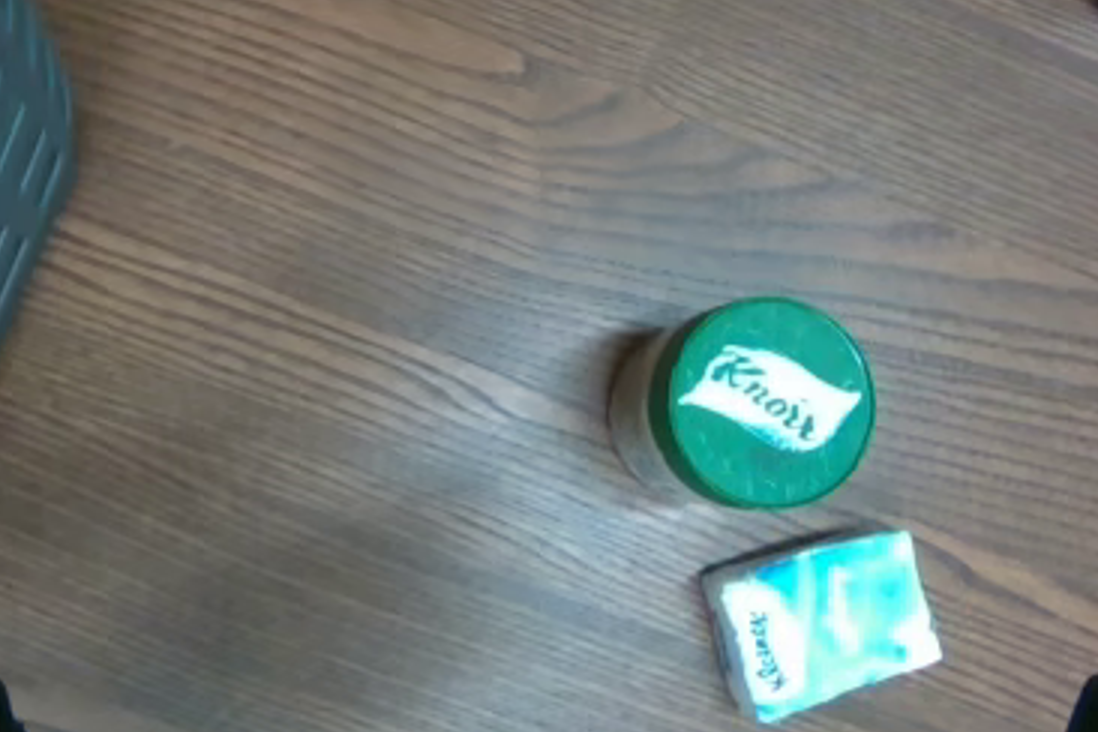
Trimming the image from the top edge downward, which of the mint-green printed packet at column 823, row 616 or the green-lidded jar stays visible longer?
the mint-green printed packet

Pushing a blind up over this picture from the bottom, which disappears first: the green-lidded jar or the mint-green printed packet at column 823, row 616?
the mint-green printed packet

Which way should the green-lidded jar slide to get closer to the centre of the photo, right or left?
left

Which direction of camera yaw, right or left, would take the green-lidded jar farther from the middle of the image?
left

